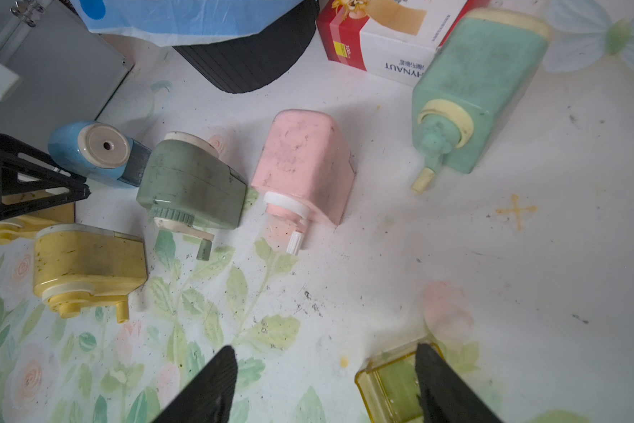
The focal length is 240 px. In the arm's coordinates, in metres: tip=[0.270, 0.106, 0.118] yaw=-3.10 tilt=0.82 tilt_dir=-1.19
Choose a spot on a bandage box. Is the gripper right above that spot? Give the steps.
Bandage box: at (384, 33)
Spot straight below the gripper: (372, 324)
Error right in the image ≈ 0.029 m
Error up in the image ≈ 0.226 m
Image right, in the arm's axes = (cos(yaw), sin(yaw)) = (cos(-3.10), sin(-3.10)) = (-0.999, -0.042)
Image up, in the arm's axes = (-sin(yaw), cos(yaw)) = (0.042, -0.999)
Move = error right × image right + error up × image up = 0.029 × (-0.999, -0.042) + 0.226 × (0.042, -0.999) = (-0.019, -0.227) m
Goal = tip + move = (0.270, 0.106) + (-0.019, -0.227) = (0.251, -0.121) m
Length of the move = √((-0.019)² + (-0.227)²) = 0.228 m
Lined up (within 0.02 m)? 0.228 ≥ 0.02, so no
